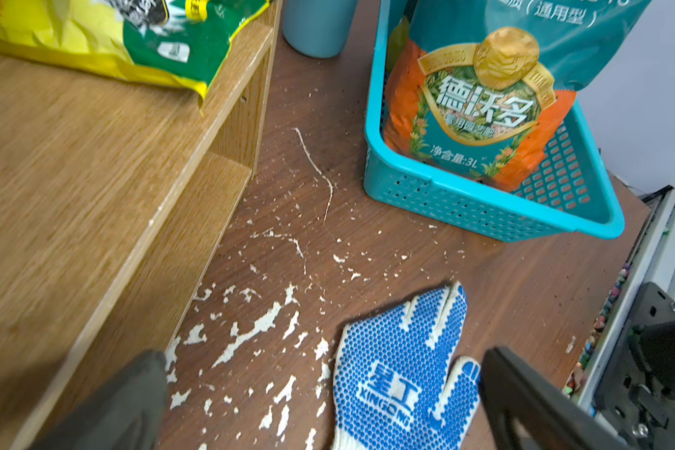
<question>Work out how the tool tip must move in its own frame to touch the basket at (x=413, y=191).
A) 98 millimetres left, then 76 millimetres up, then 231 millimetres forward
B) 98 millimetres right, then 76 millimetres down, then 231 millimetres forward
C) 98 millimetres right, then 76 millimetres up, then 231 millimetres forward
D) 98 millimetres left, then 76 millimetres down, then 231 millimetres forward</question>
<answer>B</answer>
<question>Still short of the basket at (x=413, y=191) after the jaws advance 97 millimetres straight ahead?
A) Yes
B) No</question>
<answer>A</answer>
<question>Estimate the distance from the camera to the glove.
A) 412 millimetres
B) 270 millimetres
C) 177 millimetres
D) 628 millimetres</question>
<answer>B</answer>
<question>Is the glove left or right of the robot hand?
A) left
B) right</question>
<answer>B</answer>
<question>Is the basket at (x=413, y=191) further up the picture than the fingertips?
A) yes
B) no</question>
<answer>A</answer>
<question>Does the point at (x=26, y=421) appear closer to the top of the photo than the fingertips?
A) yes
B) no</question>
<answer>B</answer>
